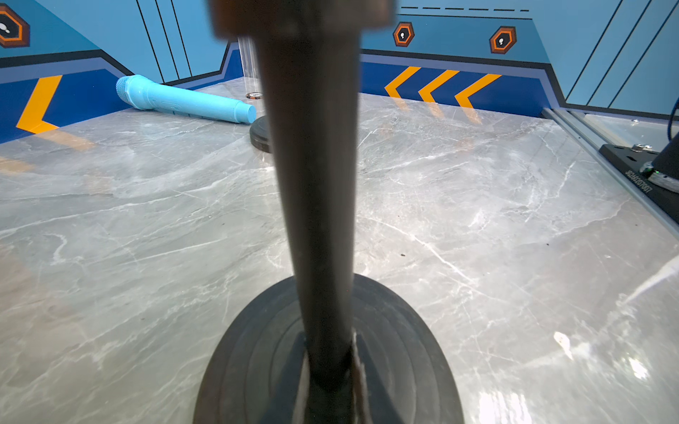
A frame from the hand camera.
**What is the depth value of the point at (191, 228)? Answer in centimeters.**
Depth: 19.0cm.

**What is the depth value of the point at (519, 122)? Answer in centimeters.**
Depth: 44.3cm.

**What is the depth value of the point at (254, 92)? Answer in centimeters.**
Depth: 51.1cm.

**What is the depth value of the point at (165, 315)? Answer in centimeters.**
Depth: 13.6cm.

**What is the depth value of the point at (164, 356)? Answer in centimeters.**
Depth: 12.1cm.

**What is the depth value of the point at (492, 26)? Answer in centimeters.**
Depth: 48.0cm.

